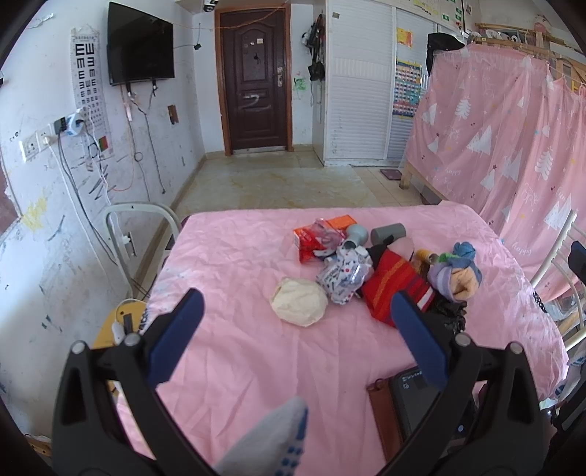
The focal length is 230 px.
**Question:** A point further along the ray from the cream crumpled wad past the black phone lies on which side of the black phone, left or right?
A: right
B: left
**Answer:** A

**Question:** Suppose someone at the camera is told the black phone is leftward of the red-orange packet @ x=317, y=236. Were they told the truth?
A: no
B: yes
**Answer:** A

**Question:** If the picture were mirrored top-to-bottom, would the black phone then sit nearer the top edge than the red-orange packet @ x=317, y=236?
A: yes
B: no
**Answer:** A

